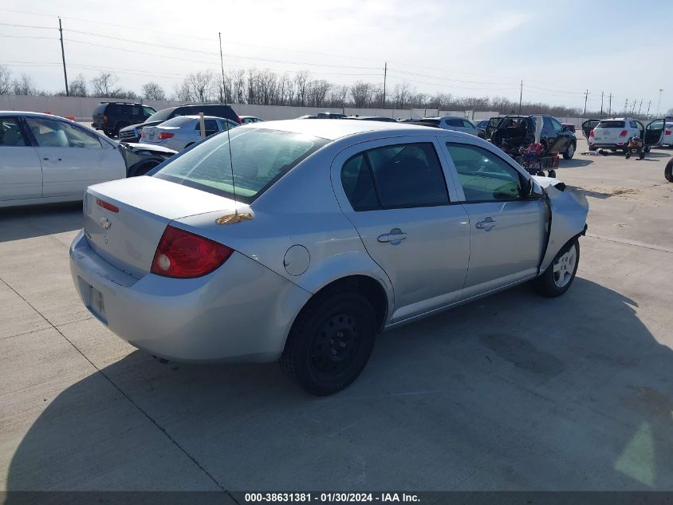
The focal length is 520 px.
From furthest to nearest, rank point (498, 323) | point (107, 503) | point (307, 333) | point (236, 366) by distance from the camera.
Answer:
point (498, 323)
point (236, 366)
point (307, 333)
point (107, 503)

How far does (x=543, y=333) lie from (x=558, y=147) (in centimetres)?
1633

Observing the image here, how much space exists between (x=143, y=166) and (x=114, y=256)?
21.1 ft

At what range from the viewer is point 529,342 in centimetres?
417

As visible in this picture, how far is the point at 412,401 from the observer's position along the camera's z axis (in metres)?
3.27

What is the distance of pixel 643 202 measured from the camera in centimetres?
1086

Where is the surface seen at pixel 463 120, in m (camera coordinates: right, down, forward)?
(5.37, -5.56, 21.79)

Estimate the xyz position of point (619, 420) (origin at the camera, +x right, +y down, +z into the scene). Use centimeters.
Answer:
(173, 103, 316)

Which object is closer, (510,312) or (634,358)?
(634,358)

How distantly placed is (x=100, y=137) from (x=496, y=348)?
709 cm

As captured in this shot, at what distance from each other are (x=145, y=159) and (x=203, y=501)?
24.8 ft

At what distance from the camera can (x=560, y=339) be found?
4.25 metres

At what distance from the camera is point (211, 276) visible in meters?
2.62

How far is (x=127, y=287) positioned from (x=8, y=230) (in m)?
5.38

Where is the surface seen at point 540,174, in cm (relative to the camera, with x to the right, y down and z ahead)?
(484, -186, 1225)

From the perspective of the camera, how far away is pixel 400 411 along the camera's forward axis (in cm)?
316

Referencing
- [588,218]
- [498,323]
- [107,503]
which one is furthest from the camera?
[588,218]

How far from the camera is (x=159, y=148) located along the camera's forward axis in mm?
9216

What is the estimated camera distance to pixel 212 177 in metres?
3.39

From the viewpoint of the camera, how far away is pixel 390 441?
2862 millimetres

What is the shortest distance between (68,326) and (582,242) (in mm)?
6535

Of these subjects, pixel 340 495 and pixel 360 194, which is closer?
pixel 340 495

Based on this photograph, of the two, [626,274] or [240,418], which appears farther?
[626,274]
